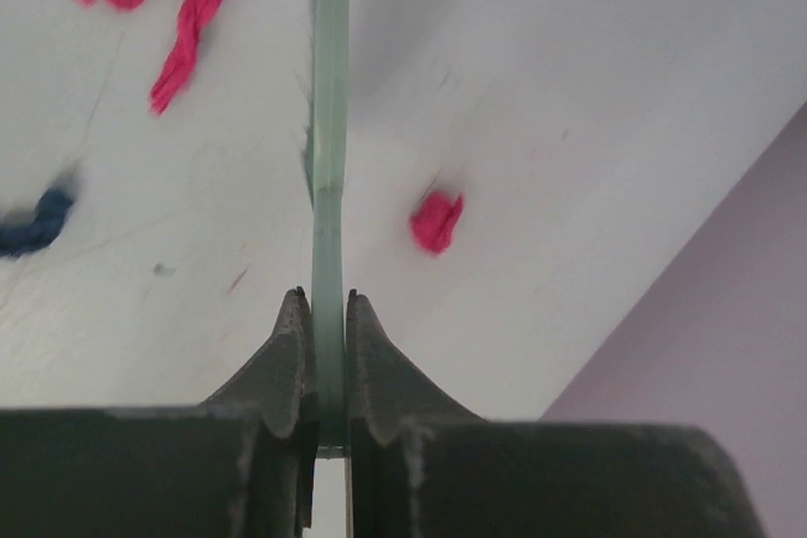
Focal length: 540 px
The physical width of the small magenta scrap at pixel column 436, row 221 comes out to 0.028 m.
The small magenta scrap at pixel column 436, row 221 appears at a camera distance of 0.352 m.
The segment joining the small magenta scrap at pixel column 436, row 221 and the dark blue scrap at pixel column 10, row 242 has a length of 0.252 m.
The distance from the camera to the dark blue scrap at pixel column 10, row 242 comes out to 0.289 m.
The longest measurement of the small magenta scrap at pixel column 436, row 221 is around 0.041 m.
